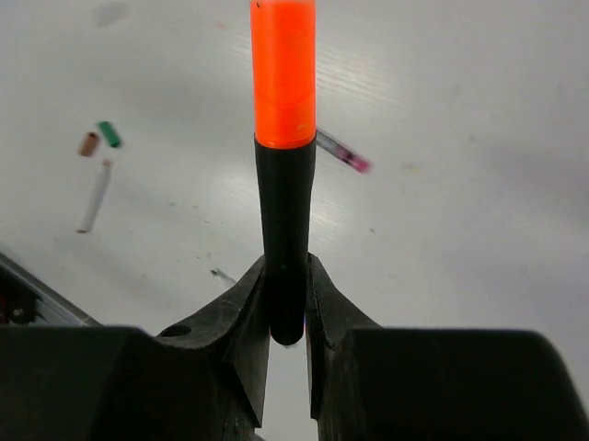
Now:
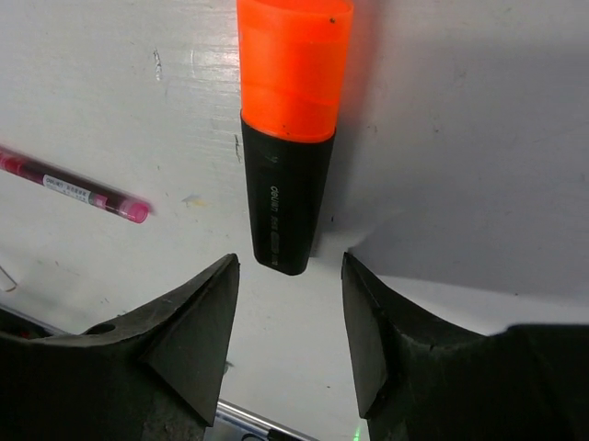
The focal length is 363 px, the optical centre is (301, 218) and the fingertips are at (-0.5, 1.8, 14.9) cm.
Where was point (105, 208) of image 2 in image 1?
[343, 156]
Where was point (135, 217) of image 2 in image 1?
[362, 166]
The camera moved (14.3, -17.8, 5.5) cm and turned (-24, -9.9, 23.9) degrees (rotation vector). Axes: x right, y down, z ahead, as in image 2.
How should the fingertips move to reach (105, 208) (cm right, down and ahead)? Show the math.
Match in image 1: (343, 156)
Lens distortion: small
Without the rotation = (343, 156) rotated by (24, 9.9, -23.9) degrees = (350, -55)
Disparity in y = -55 − 208 = -263 px
Pixels from centre = -55 − 218 = -273 px
Depth = (focal length × move down − pixels from centre × move ahead) ÷ disparity = (363 × (-17.8) − (-273) × 5.5) ÷ (-263) = (-6461.4 − (-1501.5)) ÷ (-263) = -4959.9 ÷ (-263) = 18.9 cm
Right of the camera = (x − centre x) × depth ÷ focal length = (105 − 301) × 18.9 ÷ 363 = -10.2 cm
Down from the camera = (y − centre y) × depth ÷ focal length = (208 − 218) × 18.9 ÷ 363 = -0.5 cm
Offset = (right, down, depth) − fingertips = (-10.2, -0.5, 18.9) − (-0.5, 1.8, 14.9) = (-9.7, -2.3, 4.0) cm
If I closed now, would that point be between the fingertips? no
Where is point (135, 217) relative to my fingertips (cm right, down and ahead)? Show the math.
Match in image 1: (362, 166)
Lens distortion: small
Without the rotation = (362, 166) rotated by (24, 9.9, -23.9) degrees = (376, -55)
Disparity in y = -55 − 217 = -272 px
Pixels from centre = -55 − 218 = -273 px
Depth = (focal length × move down − pixels from centre × move ahead) ÷ disparity = (363 × (-17.8) − (-273) × 5.5) ÷ (-272) = (-6461.4 − (-1501.5)) ÷ (-272) = -4959.9 ÷ (-272) = 18.2 cm
Right of the camera = (x − centre x) × depth ÷ focal length = (135 − 301) × 18.2 ÷ 363 = -8.3 cm
Down from the camera = (y − centre y) × depth ÷ focal length = (217 − 218) × 18.2 ÷ 363 = -0.1 cm
Offset = (right, down, depth) − fingertips = (-8.3, -0.1, 18.2) − (-0.5, 1.8, 14.9) = (-7.8, -1.9, 3.3) cm
If I closed now, would that point be between the fingertips? no
